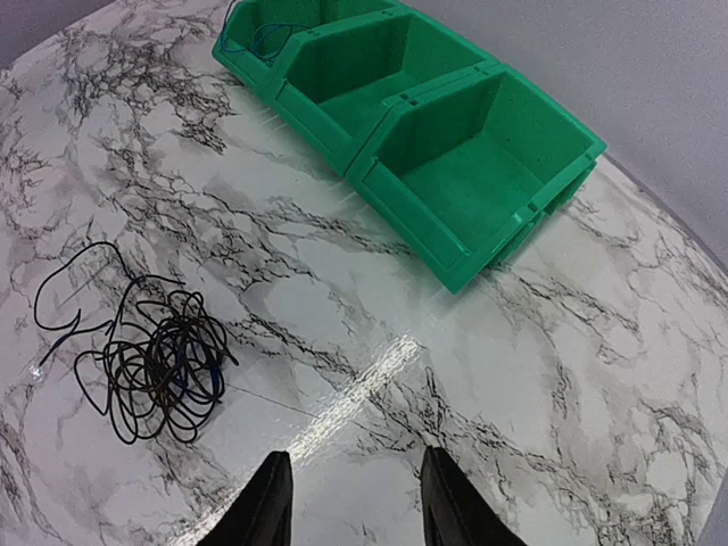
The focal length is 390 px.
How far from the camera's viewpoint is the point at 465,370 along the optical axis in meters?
0.26

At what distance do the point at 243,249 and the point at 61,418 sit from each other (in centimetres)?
19.2

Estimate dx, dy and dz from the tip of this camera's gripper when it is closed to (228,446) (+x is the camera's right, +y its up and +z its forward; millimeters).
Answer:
(-81, -59, 129)

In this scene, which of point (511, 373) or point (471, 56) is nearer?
point (511, 373)

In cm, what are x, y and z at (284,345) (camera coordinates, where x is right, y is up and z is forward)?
(-4.7, -5.0, 25.7)

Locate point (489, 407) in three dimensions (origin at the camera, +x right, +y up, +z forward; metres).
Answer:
(0.091, -0.093, 0.245)

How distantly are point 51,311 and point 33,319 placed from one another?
0.068 ft

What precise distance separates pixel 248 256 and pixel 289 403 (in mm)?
113

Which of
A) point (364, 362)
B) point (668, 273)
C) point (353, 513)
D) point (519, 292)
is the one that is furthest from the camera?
point (668, 273)

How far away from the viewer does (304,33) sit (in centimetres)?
30.4

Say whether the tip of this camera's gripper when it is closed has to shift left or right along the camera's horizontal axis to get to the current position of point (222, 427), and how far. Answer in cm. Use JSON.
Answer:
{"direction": "left", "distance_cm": 8.6}

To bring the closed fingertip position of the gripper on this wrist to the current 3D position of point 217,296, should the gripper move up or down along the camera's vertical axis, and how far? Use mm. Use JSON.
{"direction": "up", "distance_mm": 33}

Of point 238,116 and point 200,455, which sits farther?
point 238,116

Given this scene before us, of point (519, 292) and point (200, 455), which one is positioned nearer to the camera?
point (200, 455)

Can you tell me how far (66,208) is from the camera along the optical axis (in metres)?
0.30

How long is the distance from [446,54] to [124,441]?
1.407ft

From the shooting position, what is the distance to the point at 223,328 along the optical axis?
251 millimetres

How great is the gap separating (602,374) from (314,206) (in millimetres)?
268

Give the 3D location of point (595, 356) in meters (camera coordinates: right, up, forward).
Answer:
(0.190, -0.068, 0.265)

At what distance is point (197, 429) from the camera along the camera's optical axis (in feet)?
0.74

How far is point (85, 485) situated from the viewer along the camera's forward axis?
196 mm

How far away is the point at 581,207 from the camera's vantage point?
0.34 metres

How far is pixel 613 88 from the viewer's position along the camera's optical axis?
13.57 inches

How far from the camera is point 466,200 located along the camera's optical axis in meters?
0.32

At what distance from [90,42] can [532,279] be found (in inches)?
26.93

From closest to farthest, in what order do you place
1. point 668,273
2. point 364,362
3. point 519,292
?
1. point 364,362
2. point 519,292
3. point 668,273

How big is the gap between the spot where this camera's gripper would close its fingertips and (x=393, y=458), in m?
0.15
